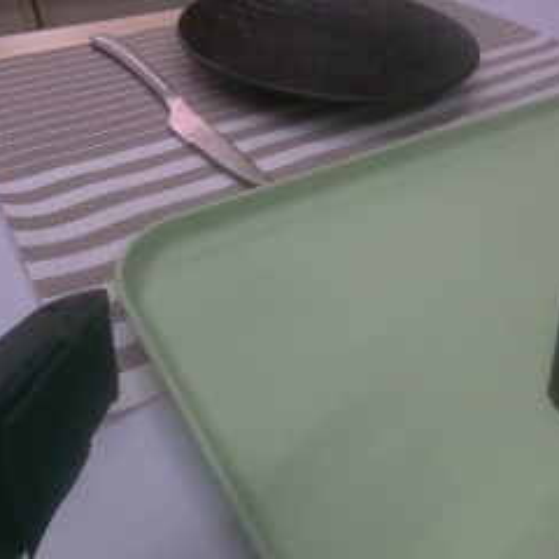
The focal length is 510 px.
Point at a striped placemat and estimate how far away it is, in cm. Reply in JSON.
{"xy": [89, 171], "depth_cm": 25.9}
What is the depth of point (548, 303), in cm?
21.3
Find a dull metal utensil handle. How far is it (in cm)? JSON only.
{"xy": [108, 43], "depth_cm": 36.2}
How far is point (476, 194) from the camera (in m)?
0.26
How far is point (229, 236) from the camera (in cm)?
22.7
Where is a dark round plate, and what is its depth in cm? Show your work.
Location: (348, 52)
Endpoints: (189, 51), (478, 51)
Apparent size = 478 − 189 = 289 px
Real size ≈ 19.4 cm
Distance from the camera = focal length × real size / apparent size = 510 × 19.4 / 289 = 34.2 cm
